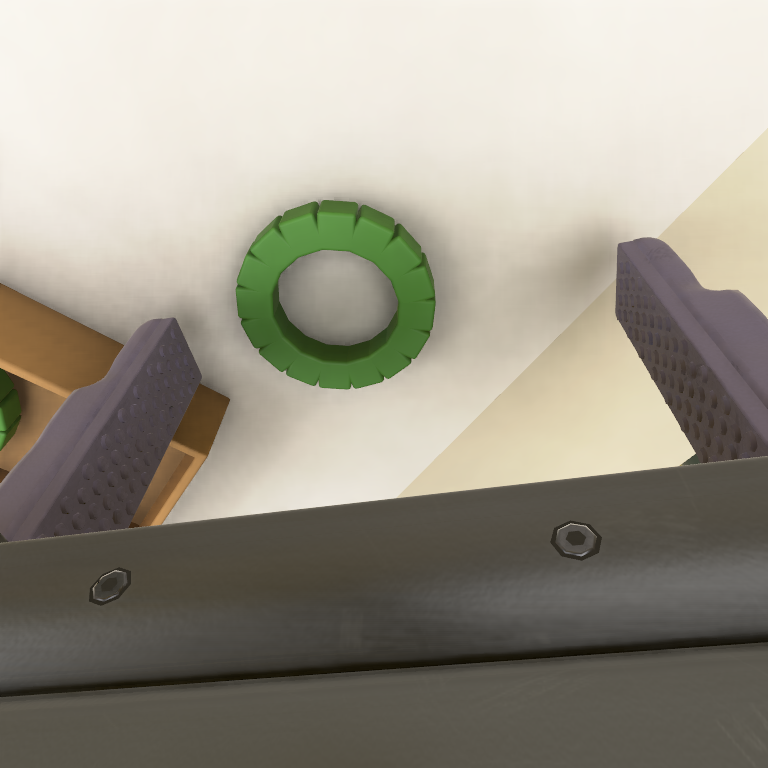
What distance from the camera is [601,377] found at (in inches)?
7.17

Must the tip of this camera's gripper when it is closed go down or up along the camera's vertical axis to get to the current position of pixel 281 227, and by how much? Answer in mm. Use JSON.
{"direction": "up", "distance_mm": 21}

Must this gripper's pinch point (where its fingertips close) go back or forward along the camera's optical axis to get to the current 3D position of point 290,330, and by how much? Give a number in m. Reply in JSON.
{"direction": "forward", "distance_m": 0.019}

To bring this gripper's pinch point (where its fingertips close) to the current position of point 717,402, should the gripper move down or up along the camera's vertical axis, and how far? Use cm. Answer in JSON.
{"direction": "down", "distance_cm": 2.1}

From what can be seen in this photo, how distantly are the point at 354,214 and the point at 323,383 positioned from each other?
5.2 cm

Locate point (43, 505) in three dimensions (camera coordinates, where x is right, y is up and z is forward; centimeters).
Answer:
(-5.8, -2.1, 10.1)

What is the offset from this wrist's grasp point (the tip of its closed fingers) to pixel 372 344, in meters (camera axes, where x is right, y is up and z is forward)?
(-0.005, -0.006, 0.021)

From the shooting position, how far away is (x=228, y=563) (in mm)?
65

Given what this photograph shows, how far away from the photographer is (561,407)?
7.46 inches

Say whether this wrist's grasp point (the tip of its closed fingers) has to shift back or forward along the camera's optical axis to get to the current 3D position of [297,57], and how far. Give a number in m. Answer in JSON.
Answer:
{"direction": "back", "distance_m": 0.018}

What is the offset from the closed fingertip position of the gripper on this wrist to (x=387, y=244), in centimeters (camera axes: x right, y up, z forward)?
(-0.1, 1.7, -0.3)

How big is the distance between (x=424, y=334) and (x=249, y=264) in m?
0.050

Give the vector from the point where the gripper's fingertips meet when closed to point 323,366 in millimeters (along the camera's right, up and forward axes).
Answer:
(-20, -13, 19)

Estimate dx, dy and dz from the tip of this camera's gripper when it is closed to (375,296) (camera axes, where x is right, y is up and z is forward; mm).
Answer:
(-4, 7, 17)

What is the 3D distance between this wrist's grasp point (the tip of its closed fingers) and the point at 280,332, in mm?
34

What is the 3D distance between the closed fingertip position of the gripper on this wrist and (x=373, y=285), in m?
0.018

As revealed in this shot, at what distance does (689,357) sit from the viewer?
104mm

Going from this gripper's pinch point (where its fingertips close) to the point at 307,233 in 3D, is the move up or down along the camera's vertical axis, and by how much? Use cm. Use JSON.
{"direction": "up", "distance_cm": 2.0}

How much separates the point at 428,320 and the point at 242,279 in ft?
0.167

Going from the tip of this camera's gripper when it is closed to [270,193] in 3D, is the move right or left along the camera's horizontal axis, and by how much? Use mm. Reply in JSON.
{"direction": "left", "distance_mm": 31}
